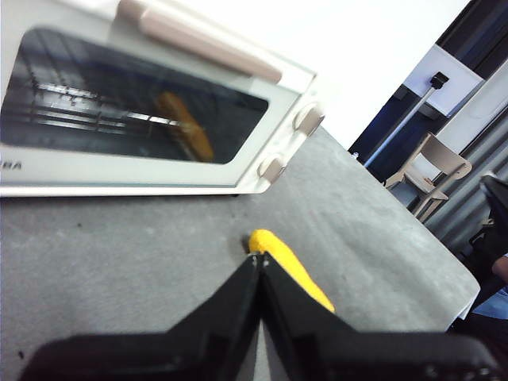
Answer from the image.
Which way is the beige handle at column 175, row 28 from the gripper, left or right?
left
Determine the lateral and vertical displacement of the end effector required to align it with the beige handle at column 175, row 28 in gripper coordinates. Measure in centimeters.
left: 5.1 / up: 8.6
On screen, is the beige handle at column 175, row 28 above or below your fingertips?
above
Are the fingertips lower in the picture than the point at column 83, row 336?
no
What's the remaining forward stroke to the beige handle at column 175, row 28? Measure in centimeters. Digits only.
12.8
